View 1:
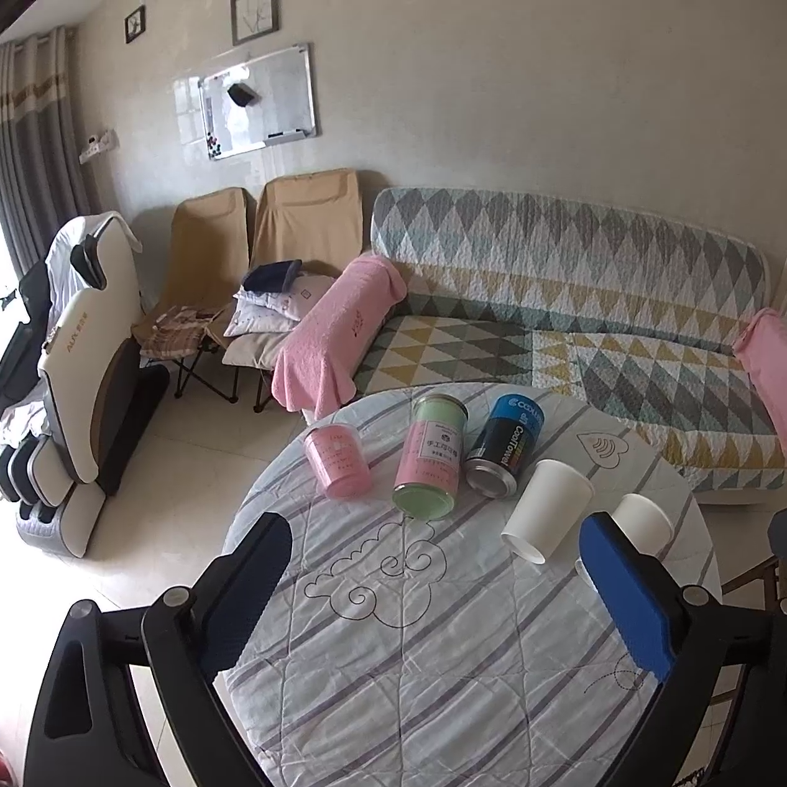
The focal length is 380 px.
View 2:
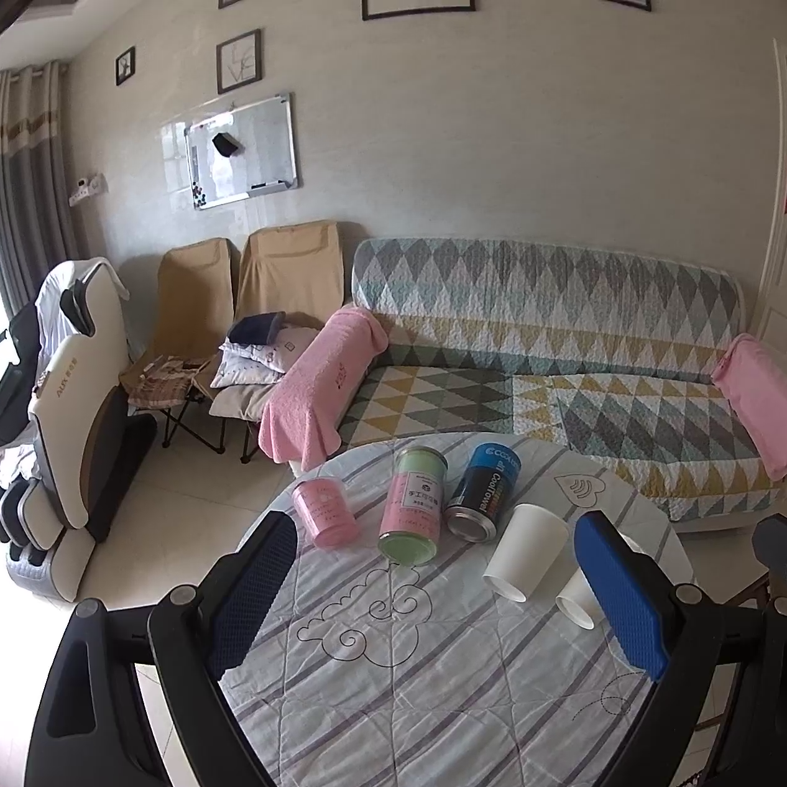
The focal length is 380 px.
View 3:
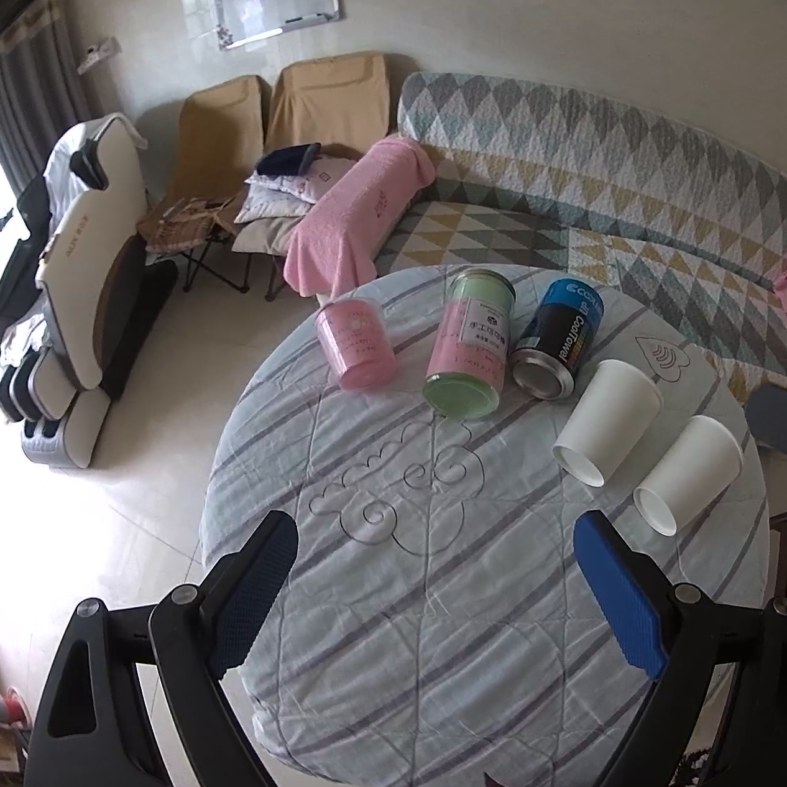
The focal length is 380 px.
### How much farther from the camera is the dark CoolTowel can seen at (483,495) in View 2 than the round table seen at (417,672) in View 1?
135 millimetres

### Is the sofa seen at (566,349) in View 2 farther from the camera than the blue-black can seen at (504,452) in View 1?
yep

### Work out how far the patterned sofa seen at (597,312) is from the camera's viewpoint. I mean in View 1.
1270 millimetres

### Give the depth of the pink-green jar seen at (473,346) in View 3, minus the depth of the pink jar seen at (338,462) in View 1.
-92 millimetres

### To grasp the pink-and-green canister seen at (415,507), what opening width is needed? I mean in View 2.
62 millimetres

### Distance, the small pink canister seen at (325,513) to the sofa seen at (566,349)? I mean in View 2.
1176 millimetres

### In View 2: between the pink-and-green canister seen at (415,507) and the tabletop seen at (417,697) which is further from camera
the pink-and-green canister

